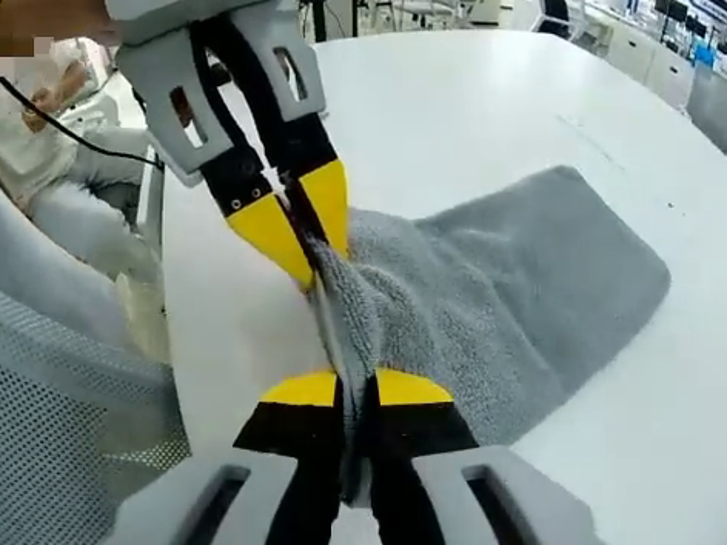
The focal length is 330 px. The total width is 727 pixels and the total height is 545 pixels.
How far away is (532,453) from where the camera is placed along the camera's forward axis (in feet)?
0.57

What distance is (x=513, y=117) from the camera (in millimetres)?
391

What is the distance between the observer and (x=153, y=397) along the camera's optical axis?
0.19m

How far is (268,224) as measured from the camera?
123mm

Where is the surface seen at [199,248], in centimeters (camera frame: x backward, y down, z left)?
(-26.7, -1.8, 14.7)

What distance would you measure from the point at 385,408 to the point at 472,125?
15.28 inches

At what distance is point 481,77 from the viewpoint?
0.47 metres

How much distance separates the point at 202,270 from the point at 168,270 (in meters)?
0.04

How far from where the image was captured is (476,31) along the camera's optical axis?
26.46 inches

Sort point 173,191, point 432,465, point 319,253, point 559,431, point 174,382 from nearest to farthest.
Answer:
point 432,465 < point 319,253 < point 559,431 < point 174,382 < point 173,191

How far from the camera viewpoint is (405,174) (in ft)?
1.04

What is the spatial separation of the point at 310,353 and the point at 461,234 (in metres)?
0.15

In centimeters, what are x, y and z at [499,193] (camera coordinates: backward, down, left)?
(-29.4, -7.4, -13.5)

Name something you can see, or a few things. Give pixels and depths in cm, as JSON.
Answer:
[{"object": "white table", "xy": [485, 97], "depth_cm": 42.2}]

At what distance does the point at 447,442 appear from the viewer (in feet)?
0.23

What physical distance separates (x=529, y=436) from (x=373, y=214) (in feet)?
0.70

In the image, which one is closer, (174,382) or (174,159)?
(174,159)

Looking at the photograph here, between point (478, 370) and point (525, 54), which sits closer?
point (478, 370)
